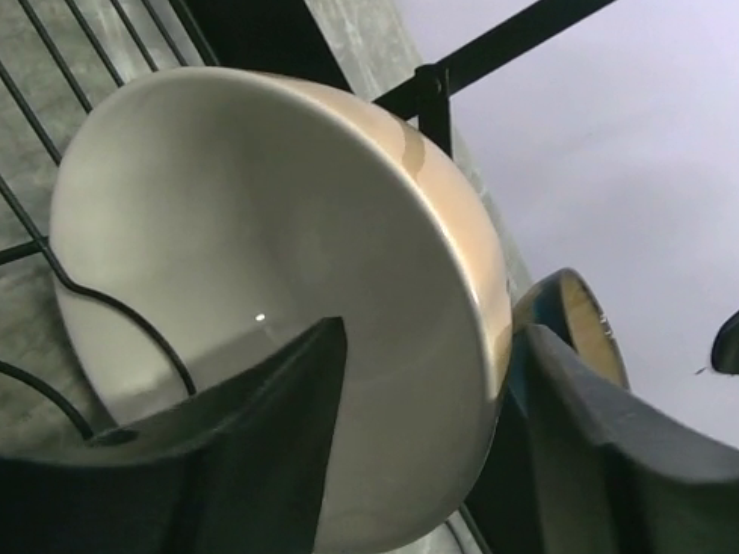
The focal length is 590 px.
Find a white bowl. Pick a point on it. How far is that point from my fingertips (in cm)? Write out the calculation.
Where the fingertips would meet: at (433, 333), depth ≈ 14.9 cm
White bowl: at (242, 206), depth ≈ 15.8 cm
Ahead = object depth - fingertip depth = 15.8 - 14.9 = 0.9 cm
Right of the fingertips ≈ -5.2 cm
Down from the fingertips ≈ -3.3 cm
Straight-line distance = √(ahead² + right² + down²) = √(0.9² + (-5.2)² + (-3.3)²) = 6.2 cm
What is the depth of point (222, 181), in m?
0.15
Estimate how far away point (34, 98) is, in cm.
18.2
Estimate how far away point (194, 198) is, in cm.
15.3
